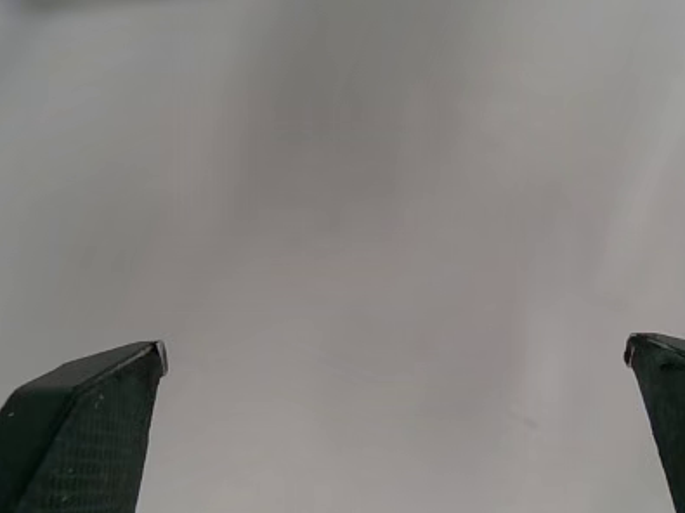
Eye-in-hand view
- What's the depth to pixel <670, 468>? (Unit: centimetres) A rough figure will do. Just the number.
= 9
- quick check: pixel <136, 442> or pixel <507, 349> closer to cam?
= pixel <136, 442>
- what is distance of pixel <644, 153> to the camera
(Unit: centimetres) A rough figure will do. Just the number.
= 17
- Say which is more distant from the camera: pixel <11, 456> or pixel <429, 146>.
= pixel <429, 146>
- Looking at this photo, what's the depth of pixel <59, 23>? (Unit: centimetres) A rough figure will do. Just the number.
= 16
